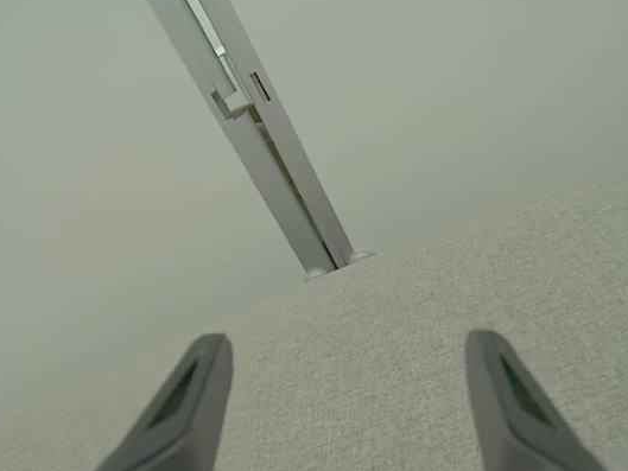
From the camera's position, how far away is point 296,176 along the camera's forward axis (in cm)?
76.1

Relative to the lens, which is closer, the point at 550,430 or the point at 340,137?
the point at 550,430

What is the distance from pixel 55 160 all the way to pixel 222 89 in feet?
0.788

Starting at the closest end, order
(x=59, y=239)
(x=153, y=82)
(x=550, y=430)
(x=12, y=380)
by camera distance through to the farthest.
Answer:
(x=550, y=430) < (x=153, y=82) < (x=59, y=239) < (x=12, y=380)

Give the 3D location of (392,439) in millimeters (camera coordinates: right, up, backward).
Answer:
(39, -100, -278)

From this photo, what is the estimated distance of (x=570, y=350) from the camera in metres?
0.277

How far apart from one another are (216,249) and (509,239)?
490mm

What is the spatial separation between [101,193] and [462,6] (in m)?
0.493

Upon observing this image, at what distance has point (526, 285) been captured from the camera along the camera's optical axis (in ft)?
1.107

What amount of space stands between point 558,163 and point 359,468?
560 millimetres

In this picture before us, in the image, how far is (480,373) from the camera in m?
0.096

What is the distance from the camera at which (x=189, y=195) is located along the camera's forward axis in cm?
77.6

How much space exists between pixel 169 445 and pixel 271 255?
72.7cm

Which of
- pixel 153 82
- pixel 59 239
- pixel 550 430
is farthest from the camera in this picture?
pixel 59 239

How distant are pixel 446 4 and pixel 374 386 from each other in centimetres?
48.5

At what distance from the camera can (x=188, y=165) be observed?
759 millimetres

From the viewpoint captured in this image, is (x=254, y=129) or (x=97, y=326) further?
(x=97, y=326)

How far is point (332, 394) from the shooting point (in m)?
0.328

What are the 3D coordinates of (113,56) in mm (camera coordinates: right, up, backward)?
(-230, 204, -709)

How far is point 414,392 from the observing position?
0.982 feet

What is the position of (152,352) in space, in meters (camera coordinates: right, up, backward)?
(-0.139, -0.103, -0.506)

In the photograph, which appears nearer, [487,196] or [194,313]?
[487,196]

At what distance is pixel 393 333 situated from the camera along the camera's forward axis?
353 millimetres
